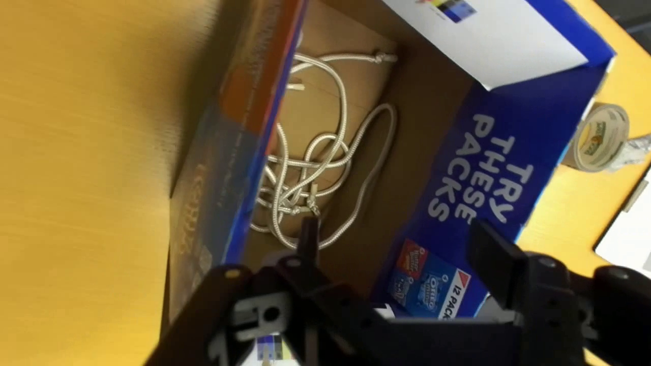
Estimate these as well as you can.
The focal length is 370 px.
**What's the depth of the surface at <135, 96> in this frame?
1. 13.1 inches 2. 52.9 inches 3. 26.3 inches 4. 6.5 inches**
1

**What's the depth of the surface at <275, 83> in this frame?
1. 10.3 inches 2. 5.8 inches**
2

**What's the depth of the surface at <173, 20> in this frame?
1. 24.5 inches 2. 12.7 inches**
2

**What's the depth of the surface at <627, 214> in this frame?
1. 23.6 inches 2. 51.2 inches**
1

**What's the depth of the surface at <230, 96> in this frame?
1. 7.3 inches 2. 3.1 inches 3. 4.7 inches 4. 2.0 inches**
1

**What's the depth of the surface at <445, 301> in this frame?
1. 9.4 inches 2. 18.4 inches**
1

